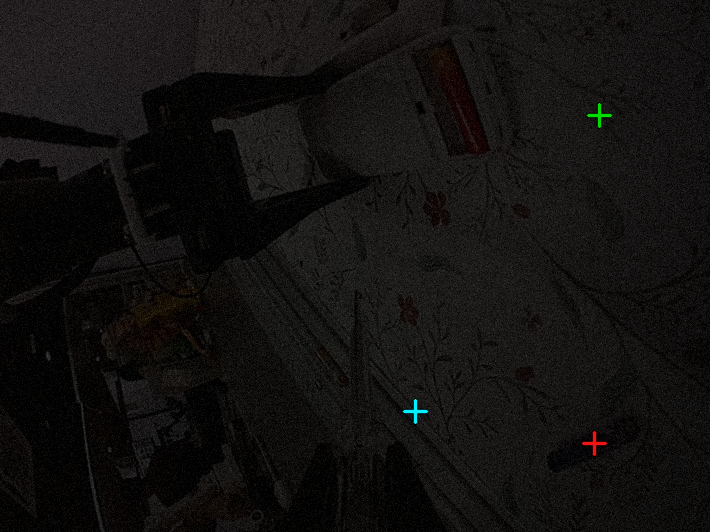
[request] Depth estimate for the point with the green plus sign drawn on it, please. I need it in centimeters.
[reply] Its depth is about 10.3 centimeters.
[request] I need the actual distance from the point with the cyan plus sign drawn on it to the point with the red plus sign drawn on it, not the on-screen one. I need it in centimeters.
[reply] That's roughly 12.4 centimeters.
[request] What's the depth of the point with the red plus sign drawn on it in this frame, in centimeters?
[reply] About 11.4 centimeters from the camera.
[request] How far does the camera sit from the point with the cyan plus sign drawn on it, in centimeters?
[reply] Its depth is about 22.3 centimeters.
